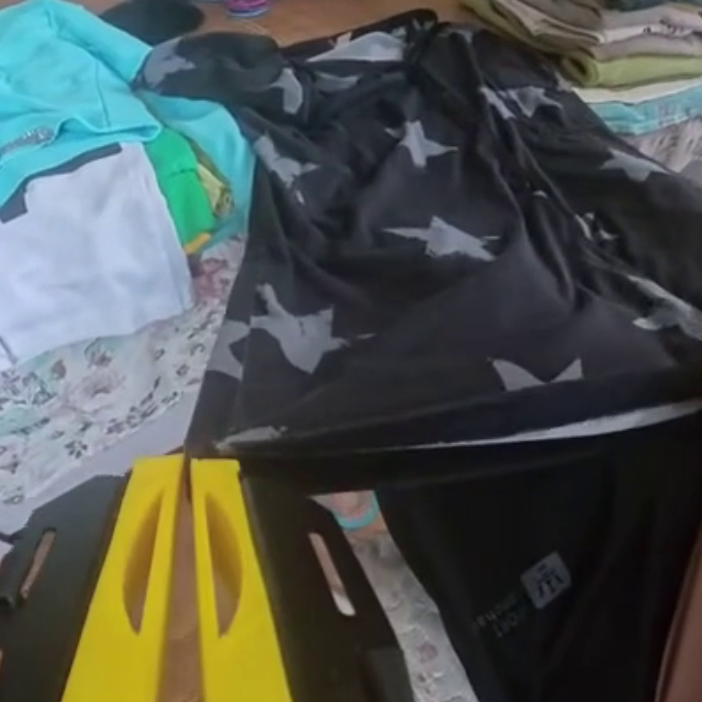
The distance from the camera to the surface at column 150, row 200 is forty-one centimetres.
The camera depth at the surface at column 143, row 207 is forty-one centimetres.
The surface at column 207, row 133 appears at a camera distance of forty-seven centimetres.
The estimated distance from the surface at column 136, row 196 to the surface at column 380, row 254 is twenty-two centimetres.
The distance from the camera to the surface at column 380, row 254 is thirty-nine centimetres.
